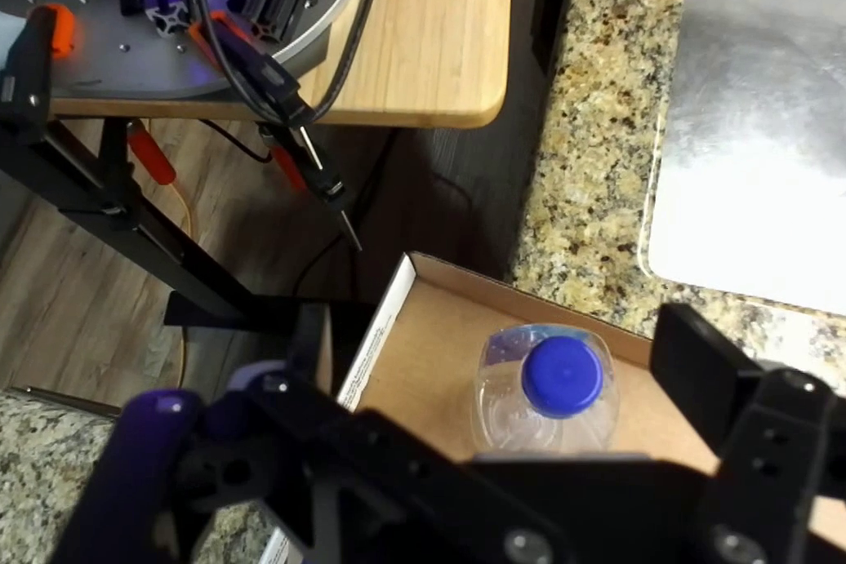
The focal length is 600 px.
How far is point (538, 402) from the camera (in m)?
0.235
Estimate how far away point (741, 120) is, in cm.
63.1
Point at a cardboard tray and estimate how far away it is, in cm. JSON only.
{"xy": [443, 308], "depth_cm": 43.2}
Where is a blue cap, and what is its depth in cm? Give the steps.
Position in the image: (563, 365)
Endpoints: (562, 336), (562, 418)
Size in pixels = 418 − 336 = 82 px
Actual size ≈ 3.2 cm
Distance = focal length × actual size / size in pixels = 600 × 3.2 / 82 = 23.4 cm
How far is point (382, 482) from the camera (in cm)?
8.3
